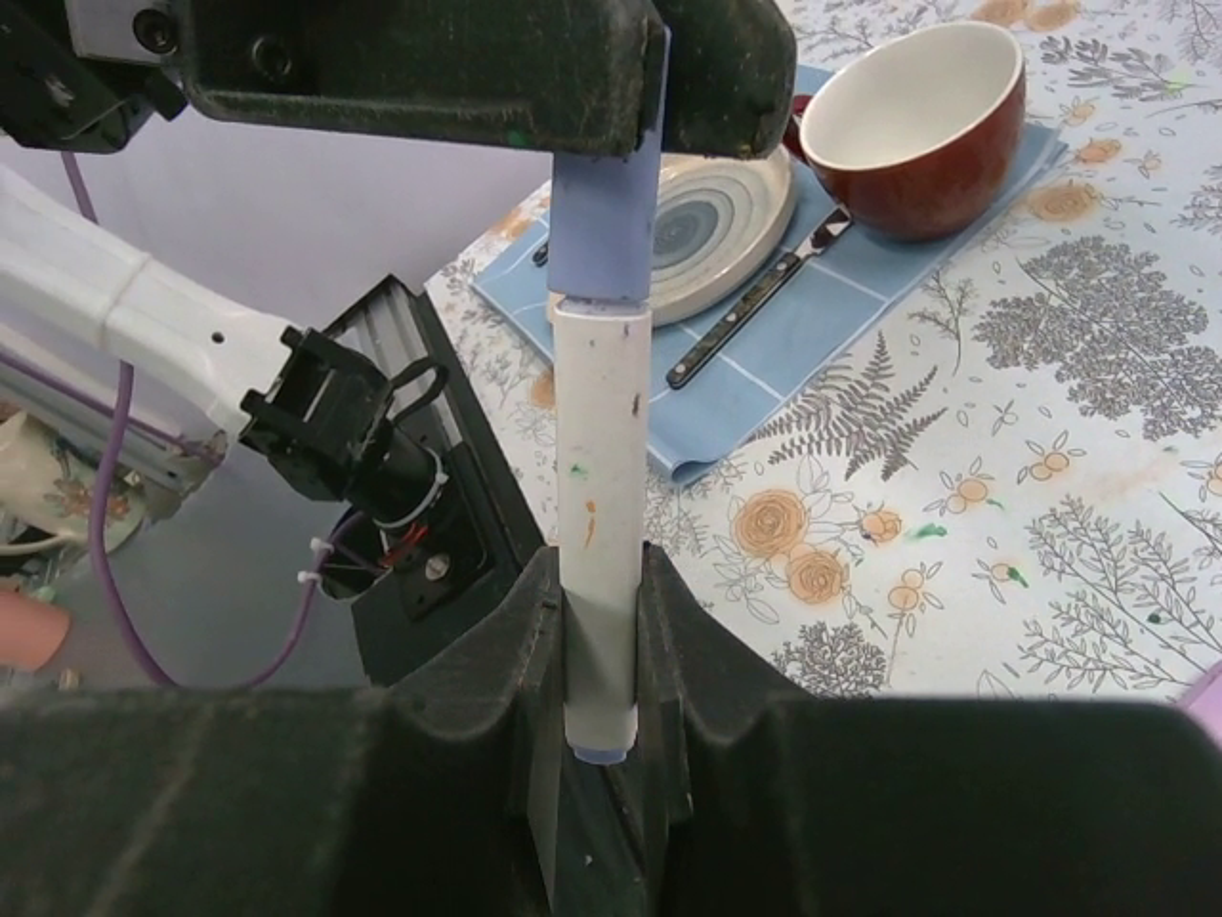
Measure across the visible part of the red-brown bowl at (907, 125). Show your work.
Physical size ≈ 11.3 cm
Opposite edges: (874, 48), (985, 209)
Size in the image = √((985 − 874)² + (209 − 48)²) = 196 px
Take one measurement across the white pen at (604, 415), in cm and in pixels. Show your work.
Physical size ≈ 1.2 cm
Opposite edges: (557, 413), (647, 417)
Size in the image = √((647 − 557)² + (417 − 413)²) = 90 px
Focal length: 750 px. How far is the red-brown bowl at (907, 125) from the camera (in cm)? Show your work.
Distance = focal length × physical size ÷ size in the image = 750 × 11.3 ÷ 196 = 43.2 cm
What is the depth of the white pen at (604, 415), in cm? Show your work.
Distance = focal length × physical size ÷ size in the image = 750 × 1.2 ÷ 90 = 10.0 cm
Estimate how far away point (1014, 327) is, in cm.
38.0
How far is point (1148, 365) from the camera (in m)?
0.335
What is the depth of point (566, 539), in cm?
11.5
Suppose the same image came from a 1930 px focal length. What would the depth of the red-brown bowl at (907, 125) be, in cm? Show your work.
Distance = focal length × physical size ÷ size in the image = 1930 × 11.3 ÷ 196 = 111.3 cm
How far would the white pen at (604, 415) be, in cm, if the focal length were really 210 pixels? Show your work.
Distance = focal length × physical size ÷ size in the image = 210 × 1.2 ÷ 90 = 2.8 cm
